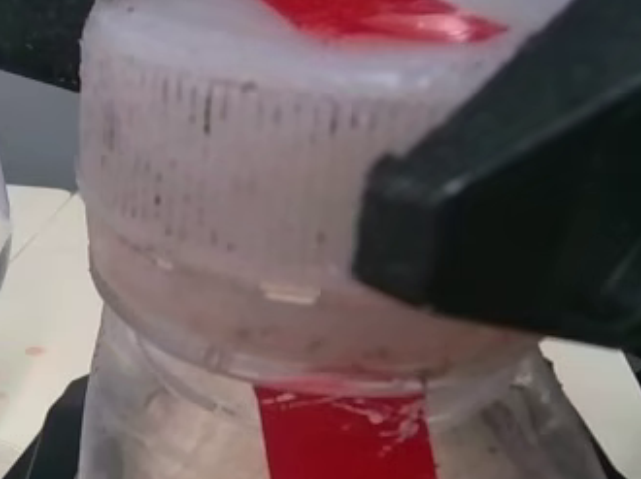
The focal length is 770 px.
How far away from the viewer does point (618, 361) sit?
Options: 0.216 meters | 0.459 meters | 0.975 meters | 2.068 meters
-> 0.459 meters
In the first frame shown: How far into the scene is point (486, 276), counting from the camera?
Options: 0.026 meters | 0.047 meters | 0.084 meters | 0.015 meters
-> 0.047 meters
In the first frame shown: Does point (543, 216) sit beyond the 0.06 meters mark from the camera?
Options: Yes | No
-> No
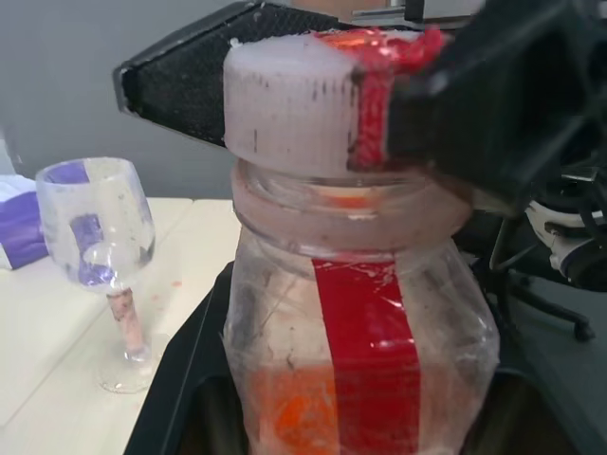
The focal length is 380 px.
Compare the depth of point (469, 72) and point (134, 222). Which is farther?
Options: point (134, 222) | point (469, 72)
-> point (134, 222)
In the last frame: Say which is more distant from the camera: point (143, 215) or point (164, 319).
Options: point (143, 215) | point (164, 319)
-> point (164, 319)
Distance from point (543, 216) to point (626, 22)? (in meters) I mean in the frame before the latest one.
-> 0.013 meters.
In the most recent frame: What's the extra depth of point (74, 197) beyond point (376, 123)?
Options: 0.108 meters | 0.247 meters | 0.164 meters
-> 0.164 meters
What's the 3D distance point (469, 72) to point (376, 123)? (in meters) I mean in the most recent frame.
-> 0.016 meters.
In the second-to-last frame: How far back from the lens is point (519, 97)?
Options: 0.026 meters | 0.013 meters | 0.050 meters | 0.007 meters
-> 0.050 meters
